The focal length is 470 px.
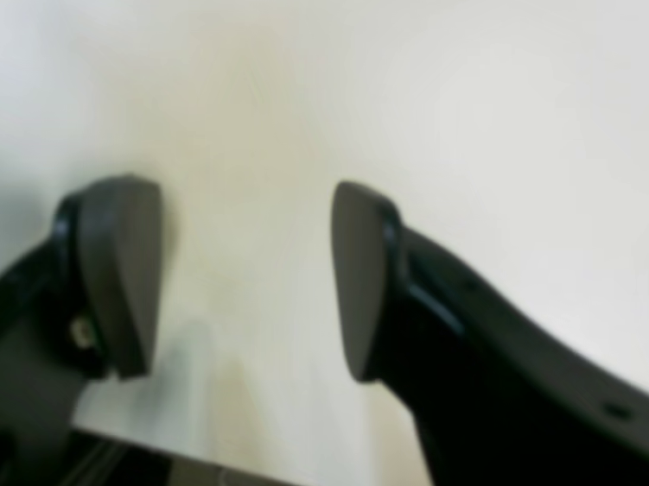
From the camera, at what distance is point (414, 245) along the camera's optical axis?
8.9 centimetres

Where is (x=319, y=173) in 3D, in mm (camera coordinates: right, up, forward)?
(-3, 25, 171)

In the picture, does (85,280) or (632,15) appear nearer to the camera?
(85,280)

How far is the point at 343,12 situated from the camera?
17.9 centimetres

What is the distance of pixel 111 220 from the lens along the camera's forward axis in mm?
76

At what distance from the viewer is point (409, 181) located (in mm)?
177

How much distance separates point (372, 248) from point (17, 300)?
0.06m

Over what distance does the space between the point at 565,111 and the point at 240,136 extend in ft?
0.39

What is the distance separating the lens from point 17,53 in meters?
0.15

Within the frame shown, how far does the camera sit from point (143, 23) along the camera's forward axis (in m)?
0.16

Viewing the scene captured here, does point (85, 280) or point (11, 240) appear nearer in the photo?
point (85, 280)

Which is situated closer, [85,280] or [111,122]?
[85,280]

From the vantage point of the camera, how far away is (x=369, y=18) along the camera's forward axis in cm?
18.1

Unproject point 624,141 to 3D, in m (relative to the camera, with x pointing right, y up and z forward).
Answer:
(0.108, 0.037, 0.195)

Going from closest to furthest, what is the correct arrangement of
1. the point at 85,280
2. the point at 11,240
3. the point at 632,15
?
the point at 85,280, the point at 11,240, the point at 632,15

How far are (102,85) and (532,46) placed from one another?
0.16 m

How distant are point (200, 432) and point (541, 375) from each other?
0.13 meters

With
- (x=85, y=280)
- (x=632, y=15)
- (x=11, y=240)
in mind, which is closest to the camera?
(x=85, y=280)

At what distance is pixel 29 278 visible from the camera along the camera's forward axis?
0.07 m

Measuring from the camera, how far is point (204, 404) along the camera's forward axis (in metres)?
0.16

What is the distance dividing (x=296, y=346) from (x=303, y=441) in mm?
33

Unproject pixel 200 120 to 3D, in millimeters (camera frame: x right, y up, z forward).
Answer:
(-44, 44, 165)
